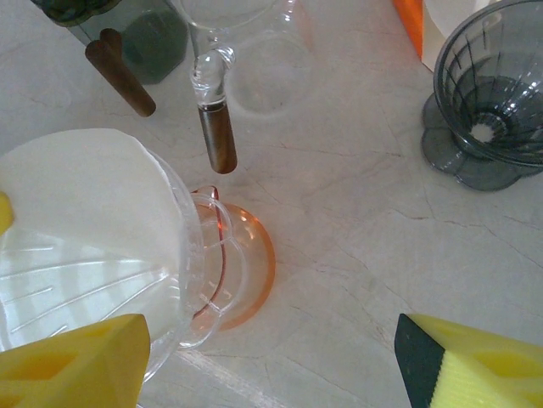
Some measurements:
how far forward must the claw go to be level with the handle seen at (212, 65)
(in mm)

156

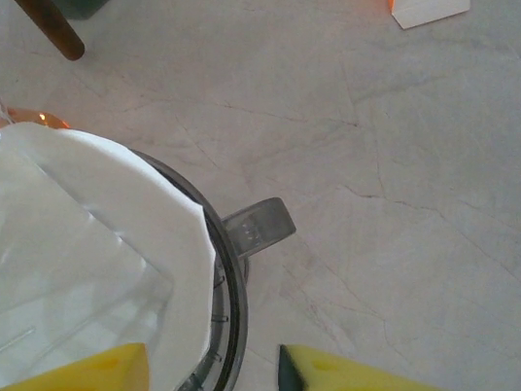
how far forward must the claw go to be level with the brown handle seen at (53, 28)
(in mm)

246

